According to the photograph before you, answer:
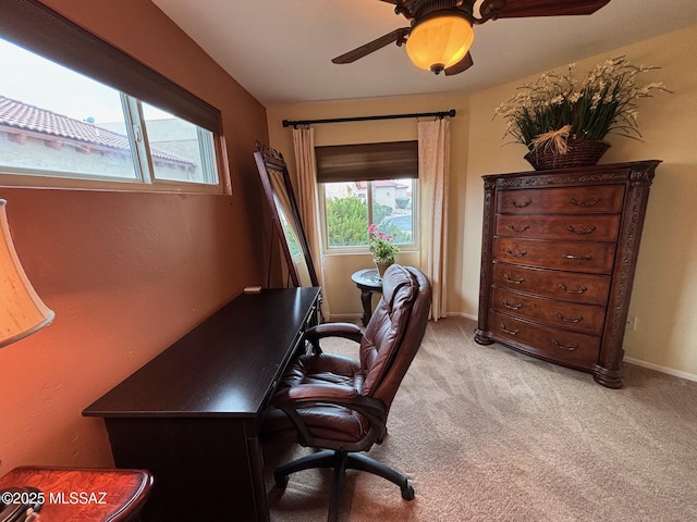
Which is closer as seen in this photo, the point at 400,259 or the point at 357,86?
the point at 357,86

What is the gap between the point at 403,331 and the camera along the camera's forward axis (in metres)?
1.09

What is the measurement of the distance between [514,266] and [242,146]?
246cm

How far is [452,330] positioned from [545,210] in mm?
1450

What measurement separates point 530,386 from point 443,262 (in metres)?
1.40

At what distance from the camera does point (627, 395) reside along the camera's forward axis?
196 centimetres

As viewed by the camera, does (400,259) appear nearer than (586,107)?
No

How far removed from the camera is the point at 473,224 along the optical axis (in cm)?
307

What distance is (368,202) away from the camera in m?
3.19

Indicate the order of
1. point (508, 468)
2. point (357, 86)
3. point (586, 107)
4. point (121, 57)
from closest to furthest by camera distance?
point (121, 57) < point (508, 468) < point (586, 107) < point (357, 86)

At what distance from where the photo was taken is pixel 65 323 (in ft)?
3.27

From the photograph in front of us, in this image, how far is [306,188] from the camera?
302cm

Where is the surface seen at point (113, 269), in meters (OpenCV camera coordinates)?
(-0.96, 0.03, 1.18)

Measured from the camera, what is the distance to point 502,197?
2354 millimetres

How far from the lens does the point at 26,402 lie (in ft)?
2.90

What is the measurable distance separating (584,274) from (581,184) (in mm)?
629

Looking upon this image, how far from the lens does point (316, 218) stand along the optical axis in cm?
307

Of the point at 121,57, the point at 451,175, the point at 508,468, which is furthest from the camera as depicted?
the point at 451,175

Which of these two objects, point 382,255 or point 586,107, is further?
point 382,255

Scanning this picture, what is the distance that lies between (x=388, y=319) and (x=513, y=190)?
66.4 inches

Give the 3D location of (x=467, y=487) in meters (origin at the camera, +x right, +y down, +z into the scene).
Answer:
(0.58, 1.10, 1.40)

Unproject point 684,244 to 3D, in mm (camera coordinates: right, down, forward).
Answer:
(2345, -118, 2020)

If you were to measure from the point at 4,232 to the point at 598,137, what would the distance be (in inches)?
114
